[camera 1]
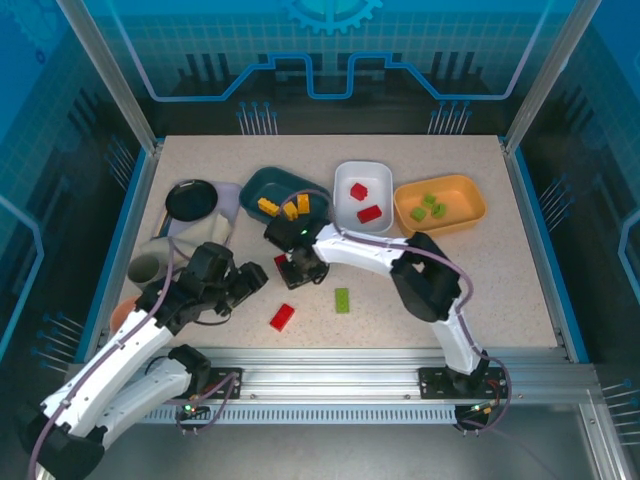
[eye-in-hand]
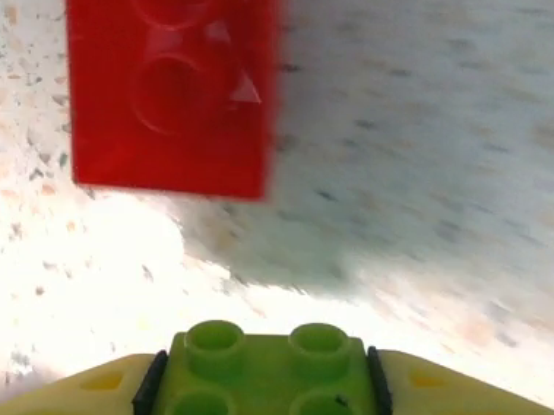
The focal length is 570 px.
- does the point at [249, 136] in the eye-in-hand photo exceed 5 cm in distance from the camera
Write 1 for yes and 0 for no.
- 1
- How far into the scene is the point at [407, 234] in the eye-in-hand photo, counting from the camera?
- around 11.4 cm
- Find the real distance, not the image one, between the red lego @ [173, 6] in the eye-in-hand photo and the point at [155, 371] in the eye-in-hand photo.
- around 5.4 cm
